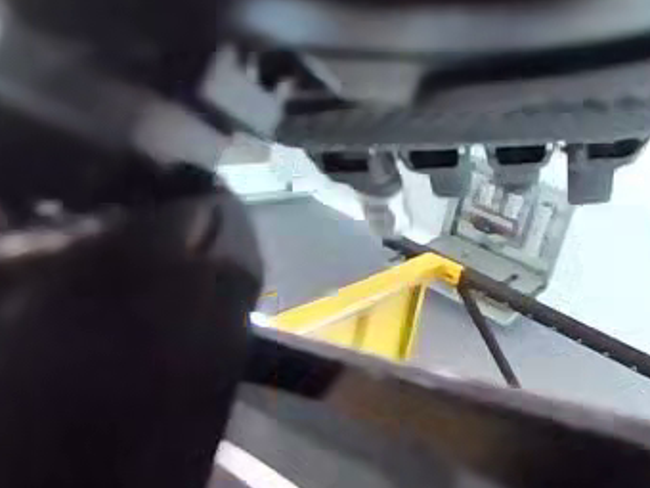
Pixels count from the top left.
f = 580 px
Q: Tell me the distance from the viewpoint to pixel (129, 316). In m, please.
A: Approx. 0.062 m.
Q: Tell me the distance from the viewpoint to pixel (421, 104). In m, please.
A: Approx. 0.073 m.
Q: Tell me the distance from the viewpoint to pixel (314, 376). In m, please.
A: Approx. 0.097 m.
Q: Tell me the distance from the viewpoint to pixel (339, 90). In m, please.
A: Approx. 0.072 m.
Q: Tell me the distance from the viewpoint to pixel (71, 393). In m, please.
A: Approx. 0.061 m.
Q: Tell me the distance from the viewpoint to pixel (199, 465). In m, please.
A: Approx. 0.074 m.
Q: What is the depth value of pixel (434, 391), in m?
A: Approx. 0.081 m.
